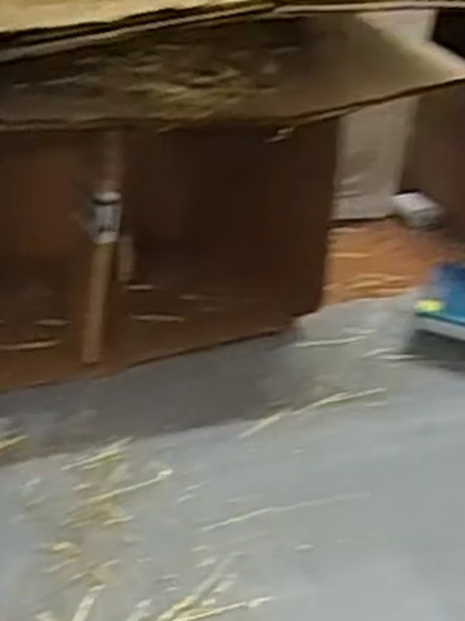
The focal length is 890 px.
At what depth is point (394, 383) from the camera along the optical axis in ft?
2.449

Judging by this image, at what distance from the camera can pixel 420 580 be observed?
1.769ft

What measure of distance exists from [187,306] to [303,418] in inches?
8.33

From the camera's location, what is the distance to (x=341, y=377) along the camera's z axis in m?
0.745

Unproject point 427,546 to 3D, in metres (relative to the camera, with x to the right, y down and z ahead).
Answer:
(0.123, 0.150, 0.568)

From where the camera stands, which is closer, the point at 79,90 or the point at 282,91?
the point at 79,90

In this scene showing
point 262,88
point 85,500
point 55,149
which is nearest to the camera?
point 85,500

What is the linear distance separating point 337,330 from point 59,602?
40.8 cm

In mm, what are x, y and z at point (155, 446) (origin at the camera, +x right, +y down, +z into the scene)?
(-54, 96, 623)

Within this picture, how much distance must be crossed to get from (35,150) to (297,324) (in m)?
0.277

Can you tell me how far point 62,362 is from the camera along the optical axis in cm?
70.3

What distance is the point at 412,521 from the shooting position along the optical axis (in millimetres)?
584

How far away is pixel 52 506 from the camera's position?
0.560m

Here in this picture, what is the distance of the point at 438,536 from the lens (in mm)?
576

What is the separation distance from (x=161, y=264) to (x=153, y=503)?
41.0 cm

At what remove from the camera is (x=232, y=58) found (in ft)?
2.225

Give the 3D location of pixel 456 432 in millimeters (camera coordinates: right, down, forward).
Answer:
(168, 93, 686)

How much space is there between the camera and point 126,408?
660mm

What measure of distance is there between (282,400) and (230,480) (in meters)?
0.116

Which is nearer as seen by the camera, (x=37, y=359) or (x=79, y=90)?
(x=79, y=90)

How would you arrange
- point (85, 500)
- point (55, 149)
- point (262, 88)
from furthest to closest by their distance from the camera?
point (55, 149), point (262, 88), point (85, 500)

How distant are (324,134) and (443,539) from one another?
33.3 cm
